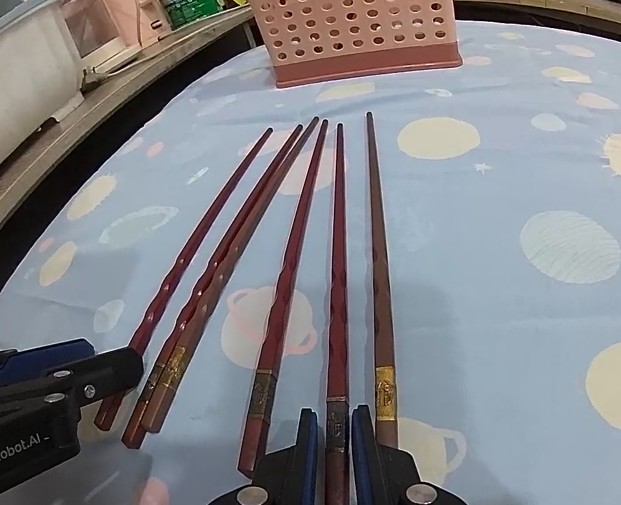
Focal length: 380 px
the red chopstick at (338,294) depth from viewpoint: 16.0 cm
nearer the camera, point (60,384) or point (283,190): point (60,384)
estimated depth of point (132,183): 32.0 cm
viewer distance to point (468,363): 12.4 cm
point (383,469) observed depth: 7.9 cm
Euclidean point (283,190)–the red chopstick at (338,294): 9.3 cm
